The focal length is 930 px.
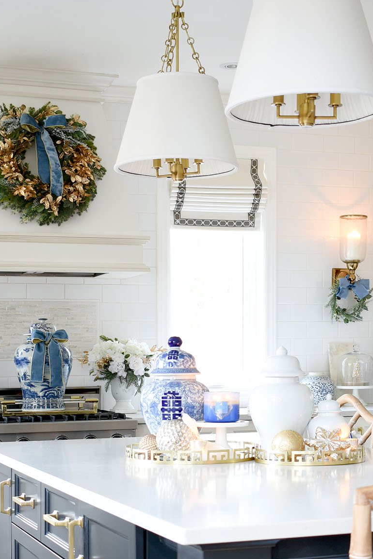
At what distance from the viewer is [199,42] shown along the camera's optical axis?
4862 millimetres

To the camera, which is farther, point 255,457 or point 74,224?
point 74,224

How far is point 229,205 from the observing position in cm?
579

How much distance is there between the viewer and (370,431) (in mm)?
3174

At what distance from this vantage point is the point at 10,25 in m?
4.52

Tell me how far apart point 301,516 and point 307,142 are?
177 inches

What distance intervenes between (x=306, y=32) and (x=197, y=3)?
2.35m

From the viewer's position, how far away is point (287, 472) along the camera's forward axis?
2.37m

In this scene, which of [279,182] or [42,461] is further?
[279,182]

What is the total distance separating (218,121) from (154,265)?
2.92 metres

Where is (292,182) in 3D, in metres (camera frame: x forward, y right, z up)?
(5.91, 0.67, 0.61)

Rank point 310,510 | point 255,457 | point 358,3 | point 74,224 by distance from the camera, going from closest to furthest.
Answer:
point 310,510 → point 358,3 → point 255,457 → point 74,224

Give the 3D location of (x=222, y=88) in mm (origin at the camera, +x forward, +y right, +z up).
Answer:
(5650, 217, 1151)

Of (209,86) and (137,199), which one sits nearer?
(209,86)

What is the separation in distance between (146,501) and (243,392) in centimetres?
391

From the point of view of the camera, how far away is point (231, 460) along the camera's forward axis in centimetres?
251

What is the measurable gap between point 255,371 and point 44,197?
5.84ft

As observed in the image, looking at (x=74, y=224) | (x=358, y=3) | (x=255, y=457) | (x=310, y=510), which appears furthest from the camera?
(x=74, y=224)

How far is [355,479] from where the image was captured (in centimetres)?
225

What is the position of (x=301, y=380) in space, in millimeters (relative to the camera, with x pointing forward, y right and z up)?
(5708, 713, -627)

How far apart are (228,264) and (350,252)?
0.78 metres

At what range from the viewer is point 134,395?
5.32 meters

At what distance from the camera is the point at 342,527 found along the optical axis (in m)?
1.68
